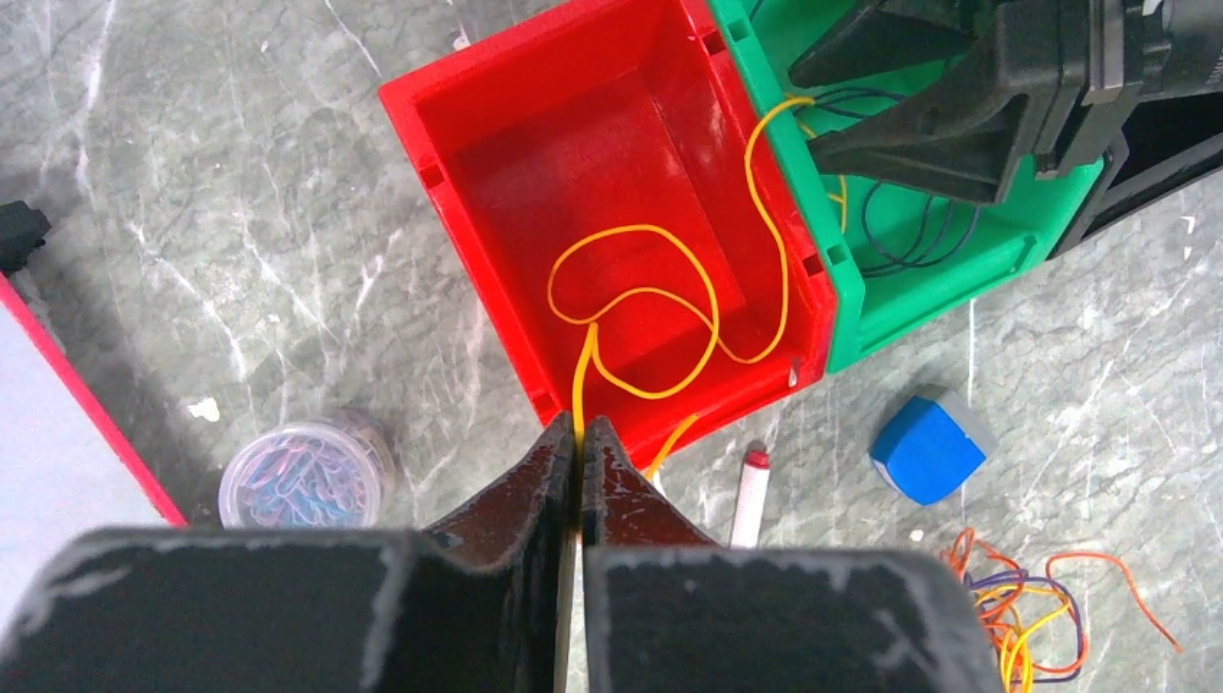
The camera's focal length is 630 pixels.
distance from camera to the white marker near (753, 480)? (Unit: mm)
311 mm.
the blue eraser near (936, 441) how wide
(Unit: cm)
Best guess: 5.3 cm.
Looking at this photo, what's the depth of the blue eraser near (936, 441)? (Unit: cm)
It's roughly 30.7 cm from the lens.
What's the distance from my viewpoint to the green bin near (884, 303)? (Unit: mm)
275 mm from the camera.
